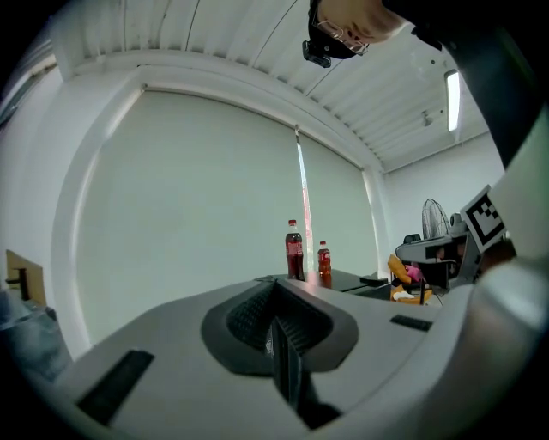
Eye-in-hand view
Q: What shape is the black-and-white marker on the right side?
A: The marker is roughly square.
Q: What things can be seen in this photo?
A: The photo shows two bottles with red caps, a dark table, pale window blinds, a fan, a ceiling light, a black-and-white marker and part of a person's head.
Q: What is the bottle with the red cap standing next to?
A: Another, smaller-looking bottle
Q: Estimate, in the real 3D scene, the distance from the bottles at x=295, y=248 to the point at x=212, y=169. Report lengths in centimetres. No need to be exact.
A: Looks like 76 centimeters.
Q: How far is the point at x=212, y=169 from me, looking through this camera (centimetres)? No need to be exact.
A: Estimated at 80 centimeters.
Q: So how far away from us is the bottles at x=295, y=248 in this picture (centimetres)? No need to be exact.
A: Its depth is about 42 centimeters.
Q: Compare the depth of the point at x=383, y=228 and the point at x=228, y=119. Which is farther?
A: The point at x=383, y=228, I'd say.
